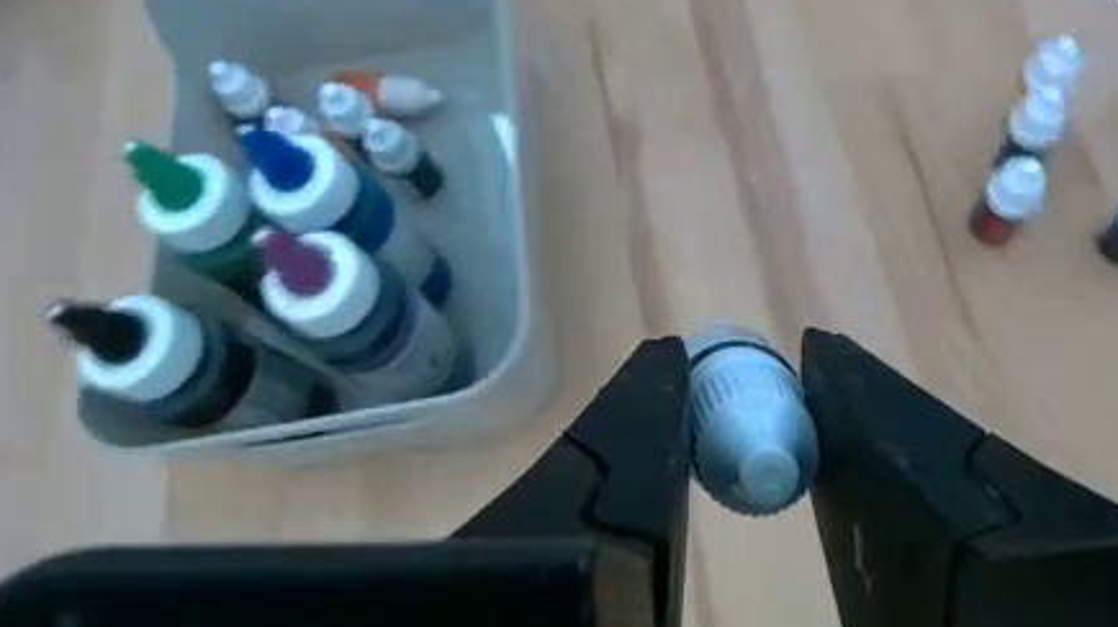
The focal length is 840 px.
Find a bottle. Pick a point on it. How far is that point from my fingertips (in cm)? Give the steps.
Where the fingertips would meet: pixel (736, 358), depth ≈ 11.0 cm
Bottle: pixel (335, 294), depth ≈ 23.3 cm
Forward = object depth - fingertip depth = 23.3 - 11.0 = 12.3 cm
Right of the fingertips ≈ -10.1 cm
Down from the fingertips ≈ 0.4 cm
Straight-line distance = √(forward² + right² + down²) = √(12.3² + (-10.1)² + 0.4²) = 15.9 cm
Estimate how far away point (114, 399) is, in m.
0.242
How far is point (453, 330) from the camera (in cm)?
33.1
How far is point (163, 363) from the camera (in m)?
0.229
